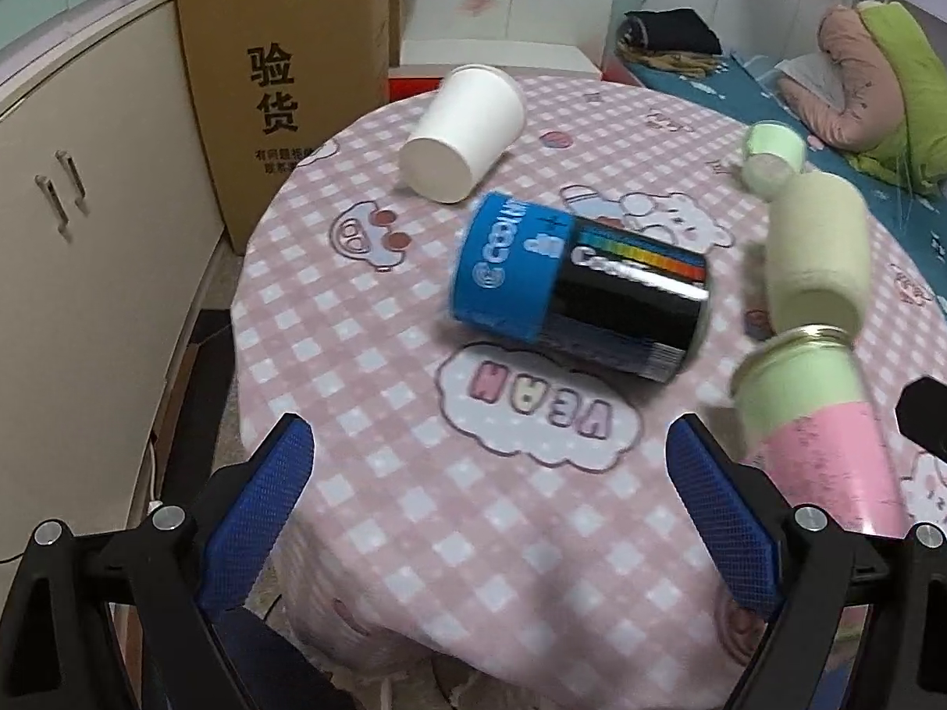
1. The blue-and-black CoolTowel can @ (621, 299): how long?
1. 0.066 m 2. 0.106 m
2.
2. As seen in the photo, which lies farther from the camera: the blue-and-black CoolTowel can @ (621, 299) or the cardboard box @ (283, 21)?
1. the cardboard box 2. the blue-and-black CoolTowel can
1.
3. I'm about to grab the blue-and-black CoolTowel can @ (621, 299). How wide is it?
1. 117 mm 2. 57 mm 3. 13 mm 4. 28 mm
2.
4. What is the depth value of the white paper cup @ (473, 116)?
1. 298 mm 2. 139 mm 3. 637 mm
1.
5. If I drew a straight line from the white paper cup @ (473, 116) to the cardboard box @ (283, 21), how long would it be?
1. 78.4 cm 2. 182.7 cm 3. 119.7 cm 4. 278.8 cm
1.
